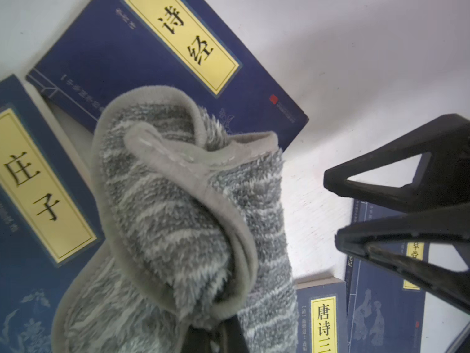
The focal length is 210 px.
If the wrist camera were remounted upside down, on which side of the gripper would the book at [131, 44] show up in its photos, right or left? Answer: Right
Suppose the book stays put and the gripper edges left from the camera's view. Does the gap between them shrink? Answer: Yes
